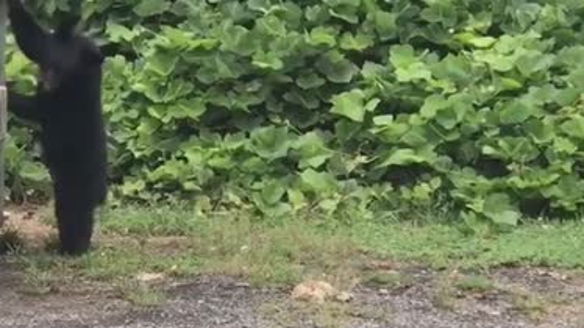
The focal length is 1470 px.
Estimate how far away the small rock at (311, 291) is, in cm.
707.0
